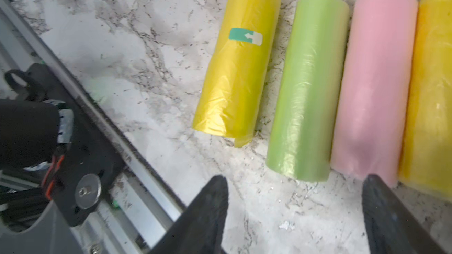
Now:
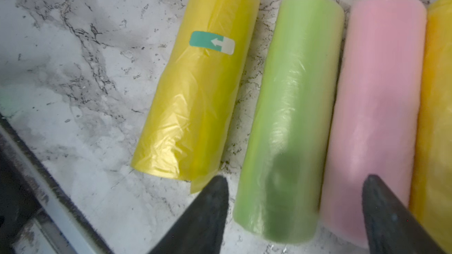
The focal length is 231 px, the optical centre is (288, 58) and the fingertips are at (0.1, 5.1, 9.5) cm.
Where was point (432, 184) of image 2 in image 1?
[418, 138]
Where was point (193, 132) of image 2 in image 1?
[235, 103]
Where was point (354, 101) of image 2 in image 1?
[356, 76]
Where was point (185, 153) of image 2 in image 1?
[230, 118]
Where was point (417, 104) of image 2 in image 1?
[407, 76]
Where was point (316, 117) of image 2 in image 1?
[327, 89]
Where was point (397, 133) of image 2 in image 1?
[390, 100]
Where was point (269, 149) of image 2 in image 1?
[290, 113]
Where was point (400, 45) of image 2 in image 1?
[393, 31]
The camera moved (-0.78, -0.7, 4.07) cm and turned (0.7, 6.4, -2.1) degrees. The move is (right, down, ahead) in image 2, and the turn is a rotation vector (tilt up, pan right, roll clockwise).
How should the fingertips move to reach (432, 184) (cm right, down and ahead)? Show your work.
Match in image 1: (418, 138)
Lens distortion: small
Corrected for the turn = (418, 138) rotated by (-0.7, -6.4, 2.1) degrees = (384, 141)
Shift in x = 384 − 432 = -48 px
Pixels from centre = 384 − 288 = 96 px
Depth = (focal length × move right − pixels from centre × move ahead) ÷ shift = (231 × (-0.78) − 96 × 4.07) ÷ (-48) = (-180.18 − 390.72) ÷ (-48) = -570.9 ÷ (-48) = 11.9 cm
Right of the camera ≈ 7.4 cm
Down from the camera ≈ 6.0 cm
Offset = (right, down, depth) − fingertips = (7.4, 6.0, 11.9) − (0.1, 5.1, 9.5) = (7.3, 0.9, 2.4) cm
If I closed now, would that point be between the fingertips? no
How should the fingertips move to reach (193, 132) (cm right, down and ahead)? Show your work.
Match in image 1: (235, 103)
Lens distortion: small
Corrected for the turn = (235, 103) rotated by (-0.7, -6.4, 2.1) degrees = (205, 105)
Shift in y = 105 − 132 = -27 px
Pixels from centre = 105 − 58 = 47 px
Depth = (focal length × move down − pixels from centre × move ahead) ÷ shift = (231 × (-0.7) − 47 × 4.07) ÷ (-27) = (-161.7 − 191.29) ÷ (-27) = -352.99 ÷ (-27) = 13.1 cm
Right of the camera ≈ -5.4 cm
Down from the camera ≈ 3.9 cm
Offset = (right, down, depth) − fingertips = (-5.4, 3.9, 13.1) − (0.1, 5.1, 9.5) = (-5.5, -1.2, 3.6) cm
If I closed now, would that point be between the fingertips? no
